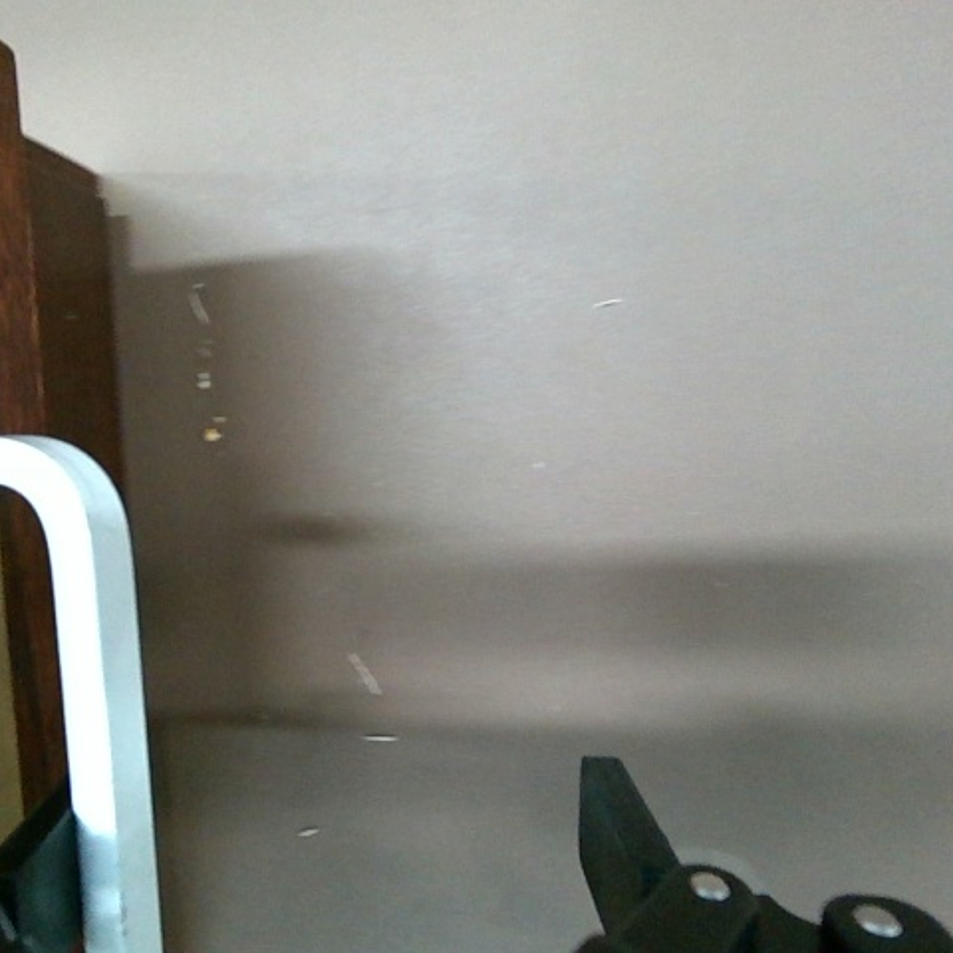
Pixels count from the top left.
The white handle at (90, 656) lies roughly 3 inches from the fingertips.
